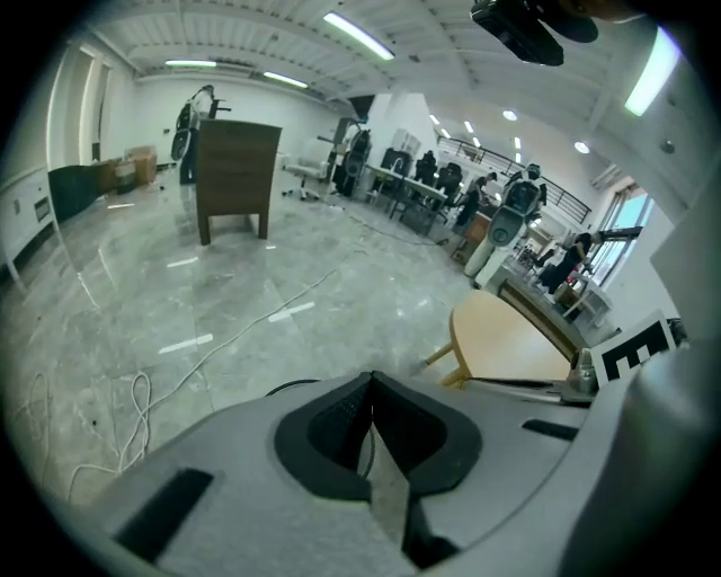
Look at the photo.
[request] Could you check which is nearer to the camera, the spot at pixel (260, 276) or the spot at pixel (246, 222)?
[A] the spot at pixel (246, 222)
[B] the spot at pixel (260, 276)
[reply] [B]
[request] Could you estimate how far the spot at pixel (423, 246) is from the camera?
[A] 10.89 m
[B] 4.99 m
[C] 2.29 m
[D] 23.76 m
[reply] [C]
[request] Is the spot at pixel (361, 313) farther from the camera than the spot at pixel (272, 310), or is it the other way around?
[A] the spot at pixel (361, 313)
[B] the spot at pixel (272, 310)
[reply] [A]
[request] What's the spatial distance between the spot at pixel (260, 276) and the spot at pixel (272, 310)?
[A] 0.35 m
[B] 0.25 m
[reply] [B]
